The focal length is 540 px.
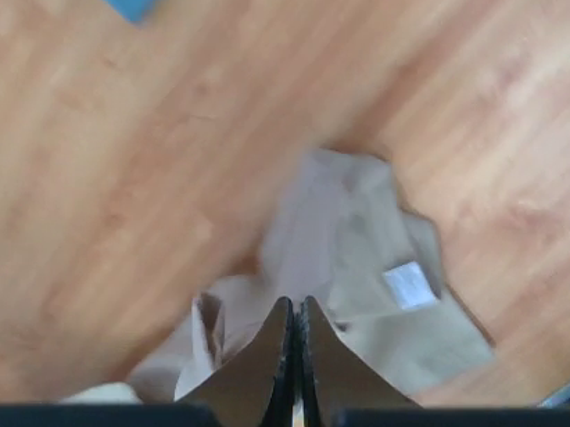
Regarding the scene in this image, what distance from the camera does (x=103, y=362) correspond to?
0.528 metres

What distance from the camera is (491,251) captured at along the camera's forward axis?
1.304 ft

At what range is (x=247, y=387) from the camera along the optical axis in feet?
0.282

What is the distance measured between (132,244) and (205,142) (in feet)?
0.396

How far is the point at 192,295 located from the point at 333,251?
138 mm

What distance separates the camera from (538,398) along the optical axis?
41.2 cm

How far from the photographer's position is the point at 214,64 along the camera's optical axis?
427mm

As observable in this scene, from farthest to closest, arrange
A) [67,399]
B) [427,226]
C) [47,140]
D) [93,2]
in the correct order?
[67,399], [47,140], [93,2], [427,226]

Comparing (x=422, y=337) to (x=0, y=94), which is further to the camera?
(x=0, y=94)

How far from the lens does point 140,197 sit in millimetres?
473

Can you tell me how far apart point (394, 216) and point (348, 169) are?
1.98 inches

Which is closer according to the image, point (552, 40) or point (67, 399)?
point (552, 40)

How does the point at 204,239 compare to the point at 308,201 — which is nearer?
the point at 308,201

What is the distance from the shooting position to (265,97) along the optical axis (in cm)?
42.2

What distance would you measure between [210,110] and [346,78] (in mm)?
112

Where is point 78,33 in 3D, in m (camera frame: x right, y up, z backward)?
(-0.171, 0.148, -0.456)

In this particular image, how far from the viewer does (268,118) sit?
1.393ft

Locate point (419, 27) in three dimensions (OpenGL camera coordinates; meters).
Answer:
(0.094, 0.130, -0.378)

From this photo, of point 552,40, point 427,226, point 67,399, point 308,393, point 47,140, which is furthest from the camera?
point 67,399

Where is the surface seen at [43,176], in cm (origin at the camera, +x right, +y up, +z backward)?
(-22.0, 3.3, -49.8)

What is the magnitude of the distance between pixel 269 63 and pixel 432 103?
12.5 centimetres

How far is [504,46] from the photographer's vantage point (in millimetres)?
365
